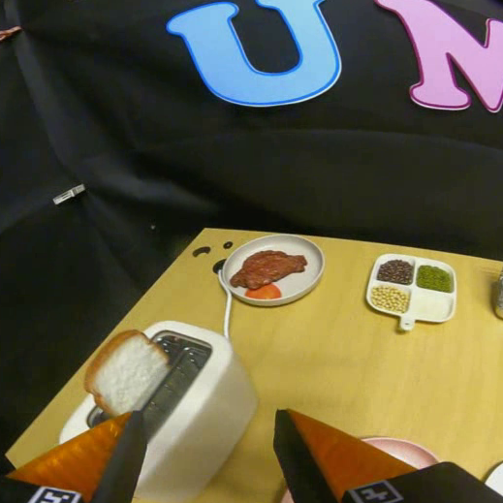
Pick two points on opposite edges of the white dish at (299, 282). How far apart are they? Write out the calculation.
Actual size ~ 20.1 cm
Edge pixels: (222, 270), (323, 270)
Apparent size = 323 - 222 = 101 px
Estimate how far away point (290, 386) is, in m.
0.43
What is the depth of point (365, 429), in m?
0.34
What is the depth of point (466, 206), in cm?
45.1
